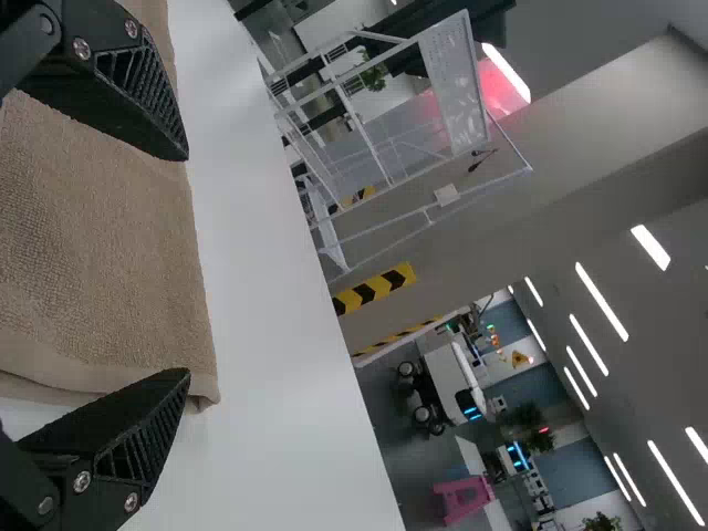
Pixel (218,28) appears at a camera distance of 83.6 cm.
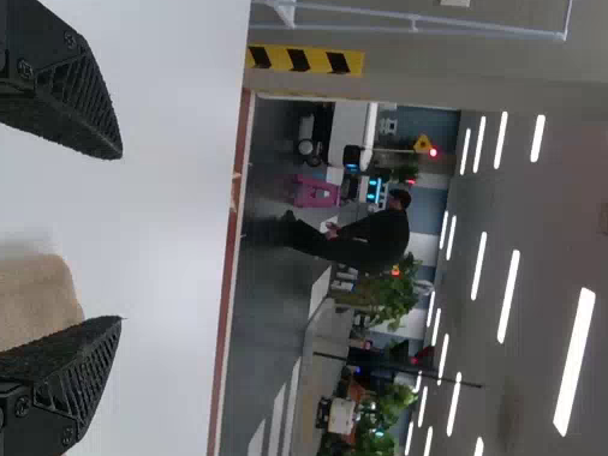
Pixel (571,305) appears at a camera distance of 432.4 cm.
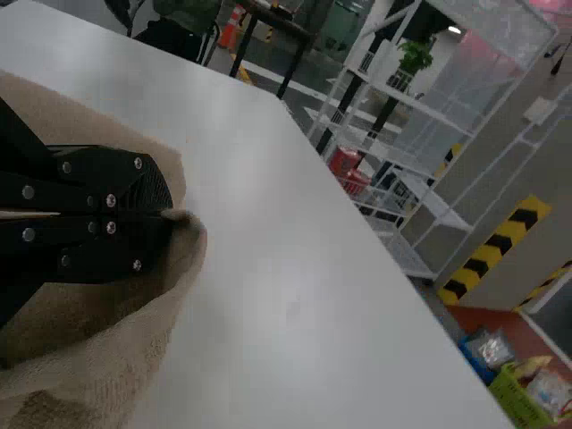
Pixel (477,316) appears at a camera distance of 224.6 cm.
